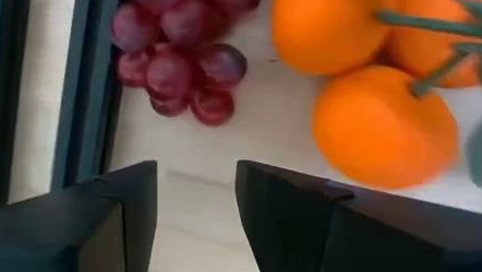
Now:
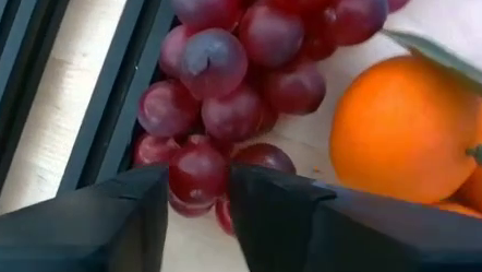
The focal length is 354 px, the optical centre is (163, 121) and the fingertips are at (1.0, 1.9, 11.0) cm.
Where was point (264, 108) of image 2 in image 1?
[214, 11]
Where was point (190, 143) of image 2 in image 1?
[157, 52]
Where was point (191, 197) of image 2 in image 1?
[167, 99]
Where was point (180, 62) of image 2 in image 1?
out of view
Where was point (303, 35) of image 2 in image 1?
out of view
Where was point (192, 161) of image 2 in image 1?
[161, 67]
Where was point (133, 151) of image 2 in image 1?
[114, 71]
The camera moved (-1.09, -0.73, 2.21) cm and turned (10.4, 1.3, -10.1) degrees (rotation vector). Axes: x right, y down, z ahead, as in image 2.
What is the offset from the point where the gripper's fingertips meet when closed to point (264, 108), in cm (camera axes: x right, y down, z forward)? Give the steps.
In image 1: (214, 11)
Lens distortion: small
With the camera's turn undone = (214, 11) rotated by (-10.4, -1.3, 10.1) degrees = (216, 88)
Parallax in x = 216 − 264 = -48 px
Pixels from centre = 216 − 163 = 53 px
Depth = (focal length × move right − pixels from centre × move ahead) / parallax = (354 × (-1.09) − 53 × 2.21) / (-48) = (-385.86 − 117.13) / (-48) = -502.99 / (-48) = 10.5 cm
Right of the camera = (x − centre x) × depth / focal length = (264 − 163) × 10.5 / 354 = 3.0 cm
Down from the camera = (y − centre y) × depth / focal length = (108 − 121) × 10.5 / 354 = -0.4 cm
From the fingertips = (right, down, depth) − fingertips = (3.0, -0.4, 10.5) − (1.0, 1.9, 11.0) = (2.0, -2.3, -0.5) cm
Between the fingers? no
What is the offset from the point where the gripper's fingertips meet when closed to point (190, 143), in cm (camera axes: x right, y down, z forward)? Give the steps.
In image 1: (157, 52)
Lens distortion: small
With the camera's turn undone = (157, 52) rotated by (-10.4, -1.3, 10.1) degrees = (156, 116)
Parallax in x = 156 − 190 = -34 px
Pixels from centre = 156 − 163 = -7 px
Depth = (focal length × move right − pixels from centre × move ahead) / parallax = (354 × (-1.09) − (-7) × 2.21) / (-34) = (-385.86 − (-15.47)) / (-34) = -370.39 / (-34) = 10.9 cm
Right of the camera = (x − centre x) × depth / focal length = (190 − 163) × 10.9 / 354 = 0.8 cm
Down from the camera = (y − centre y) × depth / focal length = (143 − 121) × 10.9 / 354 = 0.7 cm
From the fingertips = (right, down, depth) − fingertips = (0.8, 0.7, 10.9) − (1.0, 1.9, 11.0) = (-0.2, -1.2, -0.1) cm
Between the fingers? maybe
